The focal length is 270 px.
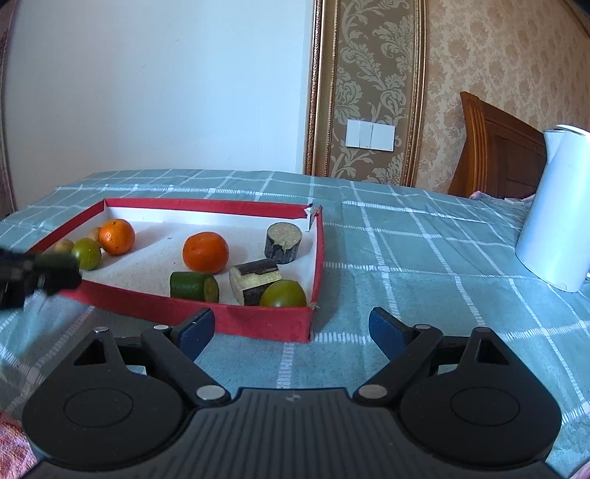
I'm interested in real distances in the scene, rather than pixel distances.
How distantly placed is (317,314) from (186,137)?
2.638 ft

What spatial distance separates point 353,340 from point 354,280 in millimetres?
82

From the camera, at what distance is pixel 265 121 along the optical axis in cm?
83.6

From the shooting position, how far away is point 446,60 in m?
0.775

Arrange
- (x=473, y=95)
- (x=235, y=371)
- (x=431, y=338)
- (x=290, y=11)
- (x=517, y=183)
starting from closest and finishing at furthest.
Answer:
(x=431, y=338) < (x=235, y=371) < (x=290, y=11) < (x=473, y=95) < (x=517, y=183)

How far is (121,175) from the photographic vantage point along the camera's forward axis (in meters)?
0.609

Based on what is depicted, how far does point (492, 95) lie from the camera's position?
0.865m

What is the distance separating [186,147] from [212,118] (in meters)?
0.129

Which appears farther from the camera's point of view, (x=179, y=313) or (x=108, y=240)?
(x=108, y=240)

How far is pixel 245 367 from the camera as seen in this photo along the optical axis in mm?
170

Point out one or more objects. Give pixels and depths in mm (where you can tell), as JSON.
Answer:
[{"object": "wooden headboard", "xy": [494, 147], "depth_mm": 861}, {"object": "green checked tablecloth", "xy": [424, 265], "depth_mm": 302}, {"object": "pink sleeve", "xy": [15, 446]}]

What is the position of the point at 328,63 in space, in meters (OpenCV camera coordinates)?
(0.107, -0.545, 0.691)

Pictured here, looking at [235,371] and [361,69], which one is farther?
[361,69]

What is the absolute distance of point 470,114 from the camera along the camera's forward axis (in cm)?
82.0

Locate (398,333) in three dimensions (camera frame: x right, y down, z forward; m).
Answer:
(0.043, 0.036, 0.103)

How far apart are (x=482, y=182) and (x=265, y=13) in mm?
990

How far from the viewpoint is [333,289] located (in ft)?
0.838

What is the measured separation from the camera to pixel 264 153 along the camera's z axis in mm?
884
